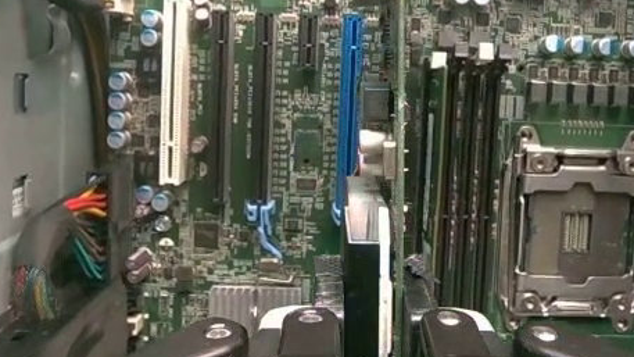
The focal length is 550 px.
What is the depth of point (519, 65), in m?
0.266
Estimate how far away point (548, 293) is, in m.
0.268
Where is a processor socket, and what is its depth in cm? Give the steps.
Pixel: (575, 206)
Endpoints: (570, 316), (579, 149)
Apparent size = √((579 − 570)² + (316 − 149)²) = 167 px
Actual size ≈ 8.3 cm
Depth = focal length × actual size ÷ apparent size = 550 × 8.3 ÷ 167 = 27.3 cm
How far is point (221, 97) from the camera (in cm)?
26.0
